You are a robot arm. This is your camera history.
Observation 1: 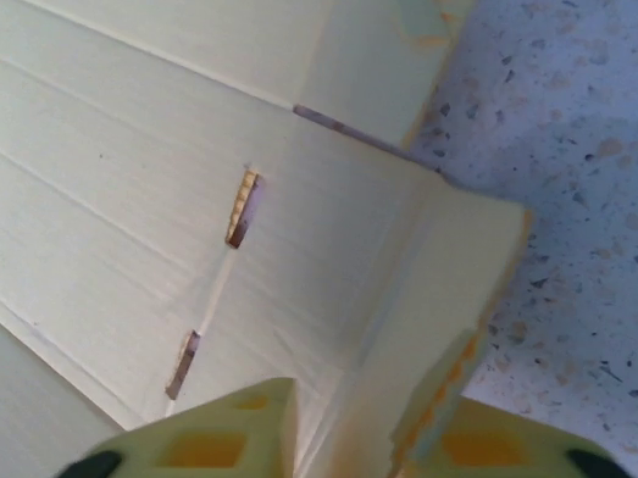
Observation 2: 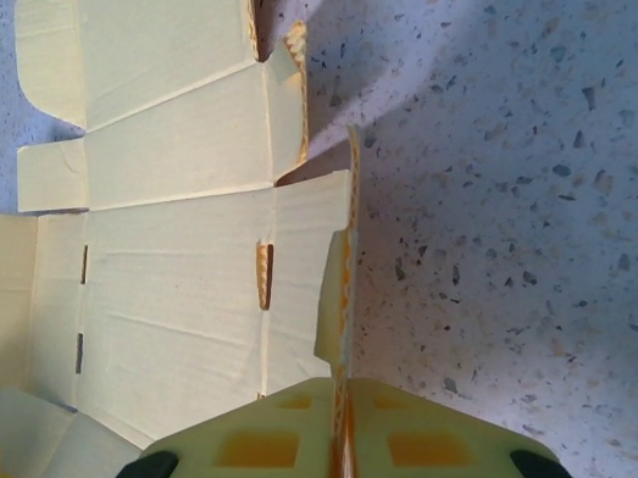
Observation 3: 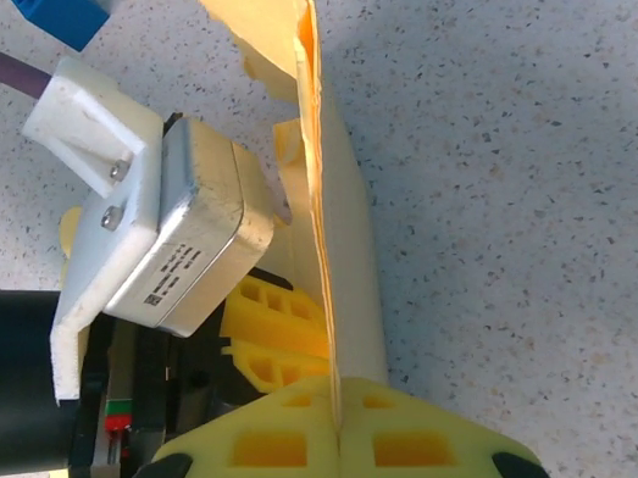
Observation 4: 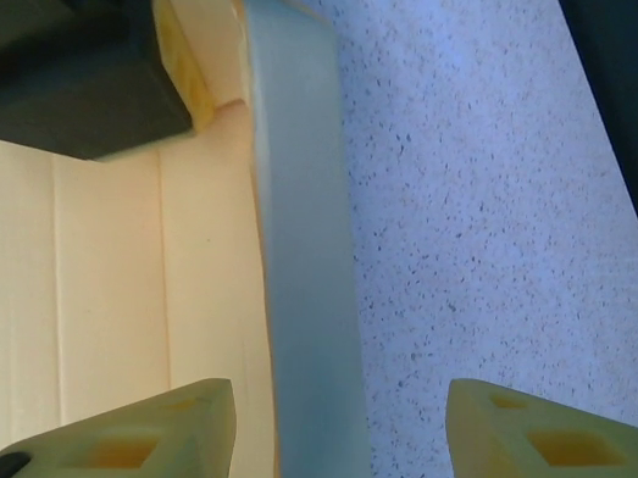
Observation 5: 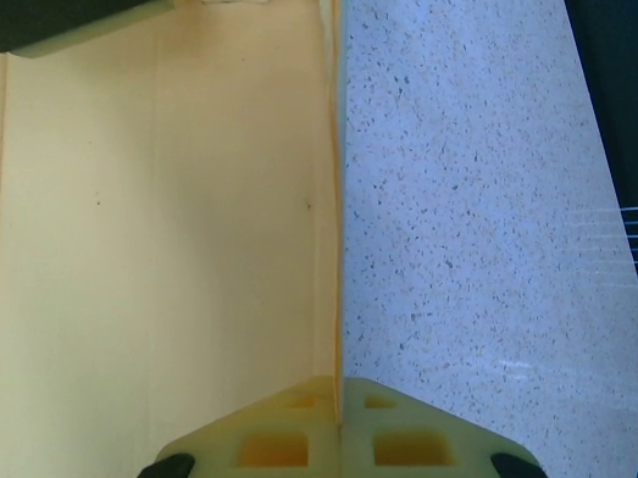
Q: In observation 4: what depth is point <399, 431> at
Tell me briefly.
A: 0.27 meters.
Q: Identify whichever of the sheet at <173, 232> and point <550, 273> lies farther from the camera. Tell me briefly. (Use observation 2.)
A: The sheet at <173, 232> is more distant.
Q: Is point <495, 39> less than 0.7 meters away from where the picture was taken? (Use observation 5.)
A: yep
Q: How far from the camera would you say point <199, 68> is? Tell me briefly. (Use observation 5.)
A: Around 0.15 meters.
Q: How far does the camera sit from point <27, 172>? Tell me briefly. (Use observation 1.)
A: I'd say 0.17 meters.
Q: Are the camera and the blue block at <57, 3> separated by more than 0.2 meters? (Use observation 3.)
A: yep
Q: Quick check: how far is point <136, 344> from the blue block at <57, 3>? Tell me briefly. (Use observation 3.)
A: Estimated: 0.24 meters.
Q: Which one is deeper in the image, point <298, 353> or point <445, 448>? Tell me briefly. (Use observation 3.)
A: Farther: point <298, 353>
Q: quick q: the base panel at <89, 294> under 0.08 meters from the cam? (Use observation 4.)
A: nope
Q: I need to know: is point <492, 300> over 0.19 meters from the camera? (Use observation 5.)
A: yep
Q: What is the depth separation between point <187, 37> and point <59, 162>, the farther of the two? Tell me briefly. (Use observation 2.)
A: Looks like 0.08 meters.
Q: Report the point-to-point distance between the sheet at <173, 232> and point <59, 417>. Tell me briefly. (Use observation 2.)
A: 0.14 meters or so.
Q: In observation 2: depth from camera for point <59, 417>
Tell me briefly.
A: Depth: 0.26 meters.
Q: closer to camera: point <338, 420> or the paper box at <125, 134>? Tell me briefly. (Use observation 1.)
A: Point <338, 420> is closer to the camera.
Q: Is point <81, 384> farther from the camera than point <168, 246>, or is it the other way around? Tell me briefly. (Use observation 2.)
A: Probably point <81, 384>.
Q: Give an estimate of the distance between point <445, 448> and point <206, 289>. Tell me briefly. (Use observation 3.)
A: The distance is about 0.07 meters.
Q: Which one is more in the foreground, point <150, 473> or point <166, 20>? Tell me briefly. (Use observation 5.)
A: Looks like point <150, 473>.
